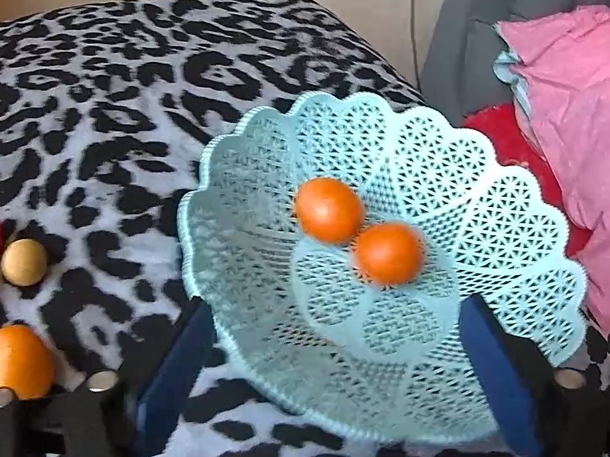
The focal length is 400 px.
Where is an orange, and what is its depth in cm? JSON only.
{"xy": [327, 207], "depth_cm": 21.9}
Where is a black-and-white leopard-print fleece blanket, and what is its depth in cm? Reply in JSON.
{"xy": [74, 120], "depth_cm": 25.3}
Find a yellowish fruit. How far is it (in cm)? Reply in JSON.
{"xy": [24, 259], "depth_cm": 16.2}
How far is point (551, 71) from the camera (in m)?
1.001
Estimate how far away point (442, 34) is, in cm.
128.2
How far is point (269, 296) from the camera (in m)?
0.198
